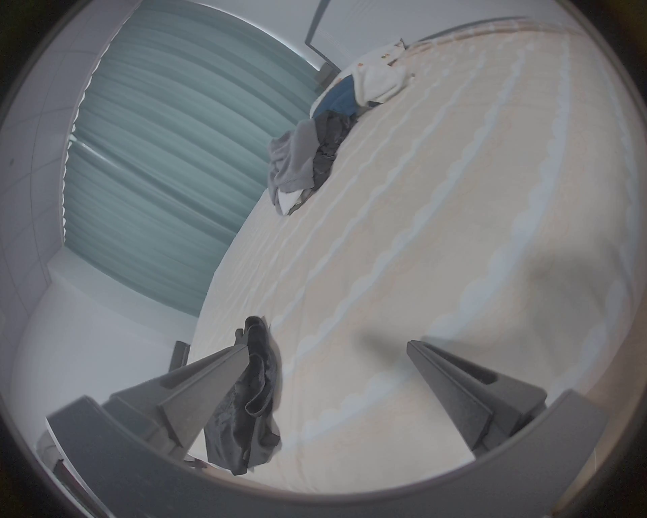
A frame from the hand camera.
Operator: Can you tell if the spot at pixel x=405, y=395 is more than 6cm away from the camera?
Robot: Yes.
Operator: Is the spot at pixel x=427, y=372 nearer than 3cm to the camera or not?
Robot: No.
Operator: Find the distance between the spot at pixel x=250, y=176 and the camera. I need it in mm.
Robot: Roughly 1419mm.
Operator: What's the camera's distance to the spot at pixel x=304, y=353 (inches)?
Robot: Maybe 6.8in.
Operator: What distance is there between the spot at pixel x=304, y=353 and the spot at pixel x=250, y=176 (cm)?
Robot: I get 163.4cm.
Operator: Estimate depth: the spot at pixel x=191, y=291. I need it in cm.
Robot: It's 196.9cm away.
